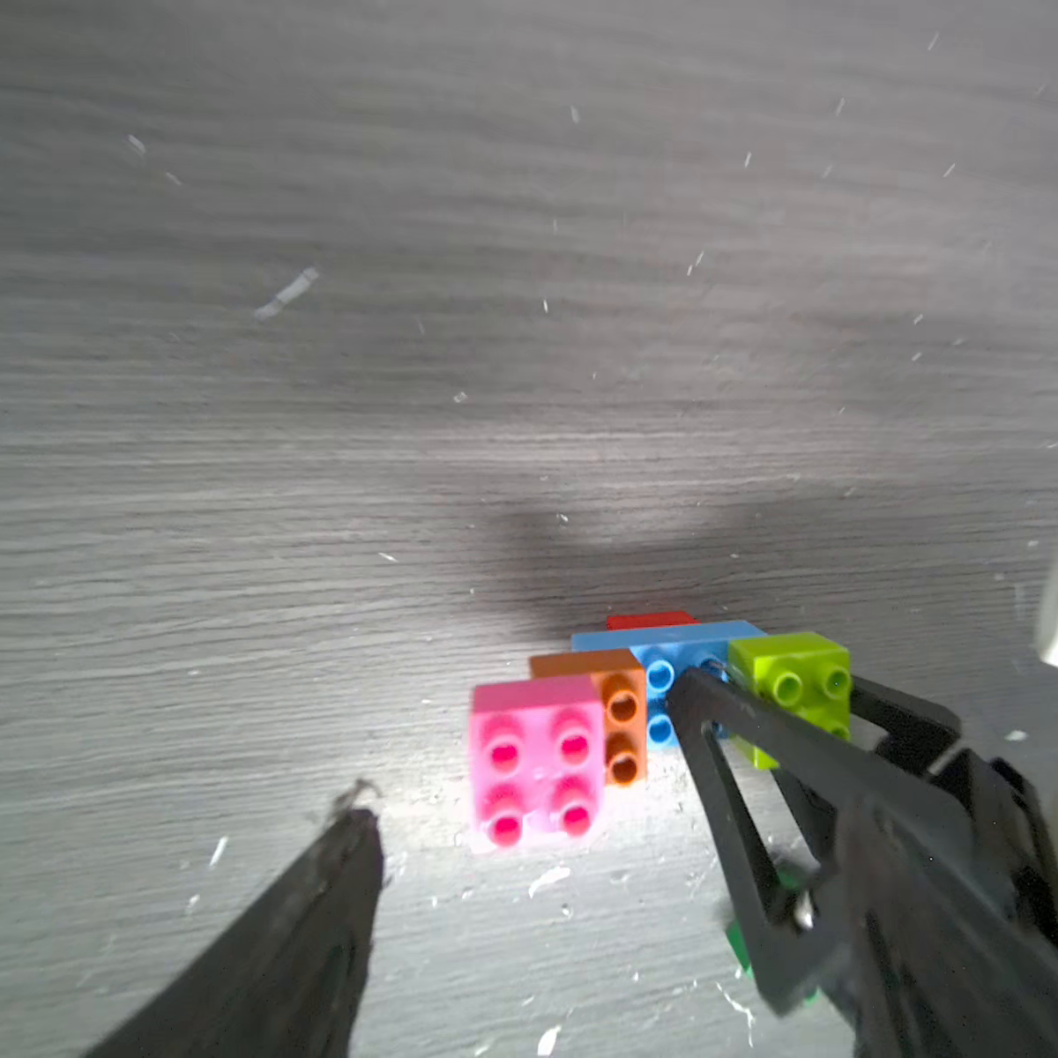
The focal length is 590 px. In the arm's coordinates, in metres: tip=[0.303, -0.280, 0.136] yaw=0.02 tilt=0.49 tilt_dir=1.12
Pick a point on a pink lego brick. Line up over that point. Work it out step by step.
Pink lego brick: at (538, 721)
Spot straight below the gripper: (557, 728)
Offset right in the picture ≈ -0.004 m
Offset up in the picture ≈ 0.002 m
Picture right, in the arm's axes = (cos(yaw), sin(yaw)) = (cos(0.02), sin(0.02)) = (1.000, 0.020)
Picture up, in the arm's axes = (-sin(yaw), cos(yaw)) = (-0.020, 1.000)
Move = offset right * picture right + offset up * picture up = -0.004 * (1.000, 0.020) + 0.002 * (-0.020, 1.000) = (-0.004, 0.002) m
New position = tip + move = (0.303, -0.280) + (-0.004, 0.002) = (0.299, -0.278) m
Distance to move = sqrt((-0.004)^2 + 0.002^2) = 0.004 m
Lined up before moving (within 0.02 m)? 0.004 < 0.02, so yes
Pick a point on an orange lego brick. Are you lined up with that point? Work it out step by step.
Orange lego brick: at (620, 677)
Spot straight below the gripper: (557, 728)
Offset right in the picture ≈ 0.020 m
Offset up in the picture ≈ 0.006 m
Picture right, in the arm's axes = (cos(yaw), sin(yaw)) = (cos(0.02), sin(0.02)) = (1.000, 0.020)
Picture up, in the arm's axes = (-sin(yaw), cos(yaw)) = (-0.020, 1.000)
Move = offset right * picture right + offset up * picture up = 0.020 * (1.000, 0.020) + 0.006 * (-0.020, 1.000) = (0.020, 0.006) m
New position = tip + move = (0.303, -0.280) + (0.020, 0.006) = (0.323, -0.274) m
Distance to move = sqrt(0.020^2 + 0.006^2) = 0.021 m
Lined up (within 0.02 m)? 0.021 >= 0.02, so no
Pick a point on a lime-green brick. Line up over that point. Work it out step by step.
Lime-green brick: at (796, 670)
Spot straight below the gripper: (557, 728)
Offset right in the picture ≈ 0.072 m
Offset up in the picture ≈ 0.005 m
Picture right, in the arm's axes = (cos(yaw), sin(yaw)) = (cos(0.02), sin(0.02)) = (1.000, 0.020)
Picture up, in the arm's axes = (-sin(yaw), cos(yaw)) = (-0.020, 1.000)
Move = offset right * picture right + offset up * picture up = 0.072 * (1.000, 0.020) + 0.005 * (-0.020, 1.000) = (0.072, 0.006) m
New position = tip + move = (0.303, -0.280) + (0.072, 0.006) = (0.375, -0.274) m
Distance to move = sqrt(0.072^2 + 0.006^2) = 0.072 m
Lined up before moving (within 0.02 m)? 0.072 >= 0.02, so no
